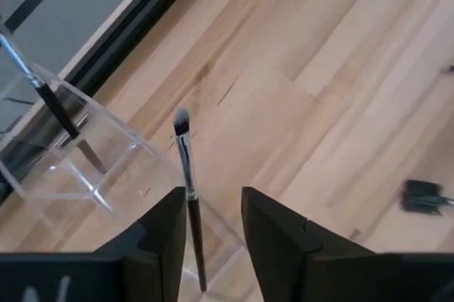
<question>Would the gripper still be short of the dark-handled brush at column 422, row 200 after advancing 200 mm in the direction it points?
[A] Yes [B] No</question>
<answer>B</answer>
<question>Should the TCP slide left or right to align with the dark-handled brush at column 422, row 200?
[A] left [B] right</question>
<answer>B</answer>
